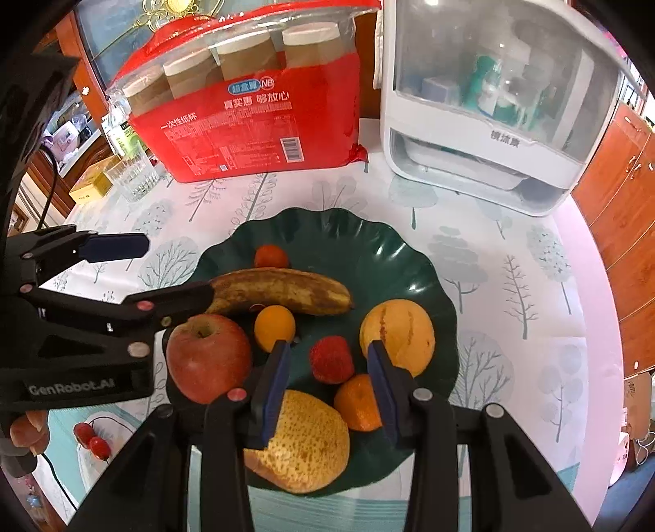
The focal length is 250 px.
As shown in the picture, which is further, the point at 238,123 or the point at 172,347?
the point at 238,123

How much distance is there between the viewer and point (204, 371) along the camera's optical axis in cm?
13.6

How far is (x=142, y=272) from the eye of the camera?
0.246 m

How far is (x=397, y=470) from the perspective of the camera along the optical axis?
144 millimetres

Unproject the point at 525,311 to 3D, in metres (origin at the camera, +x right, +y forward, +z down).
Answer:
(0.194, 0.189, 0.029)

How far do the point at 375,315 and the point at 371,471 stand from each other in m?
0.105

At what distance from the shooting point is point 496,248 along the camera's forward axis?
0.733ft

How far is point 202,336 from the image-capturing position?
0.490ft

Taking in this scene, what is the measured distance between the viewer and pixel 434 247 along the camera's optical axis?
229 millimetres

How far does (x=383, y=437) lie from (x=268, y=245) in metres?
0.177

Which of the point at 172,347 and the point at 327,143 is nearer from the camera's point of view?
the point at 172,347

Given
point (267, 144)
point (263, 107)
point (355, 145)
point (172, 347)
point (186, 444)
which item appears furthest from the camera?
point (355, 145)

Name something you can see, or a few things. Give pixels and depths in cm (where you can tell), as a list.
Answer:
- small red tomato-like fruit [270,257]: 20.5 cm
- round yellow-orange fruit [274,327]: 16.7 cm
- clear hood [491,102]
- patterned glass [133,176]
- small orange [358,403]: 14.0 cm
- red strawberry-like fruit [331,359]: 15.5 cm

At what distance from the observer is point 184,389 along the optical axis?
0.458 ft

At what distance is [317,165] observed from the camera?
0.289 m

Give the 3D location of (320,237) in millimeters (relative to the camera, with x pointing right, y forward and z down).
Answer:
(-7, 223, -39)

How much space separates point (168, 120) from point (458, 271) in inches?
13.84

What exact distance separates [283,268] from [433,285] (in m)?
0.123
